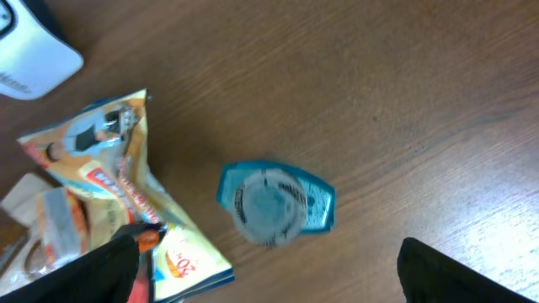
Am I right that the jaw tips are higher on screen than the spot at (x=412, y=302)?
yes
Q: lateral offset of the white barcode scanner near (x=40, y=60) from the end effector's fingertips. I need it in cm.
23.9 centimetres left
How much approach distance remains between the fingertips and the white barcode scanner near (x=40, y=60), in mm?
~224 millimetres
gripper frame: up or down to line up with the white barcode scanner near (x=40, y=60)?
up
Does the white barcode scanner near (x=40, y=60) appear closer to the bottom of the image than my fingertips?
no
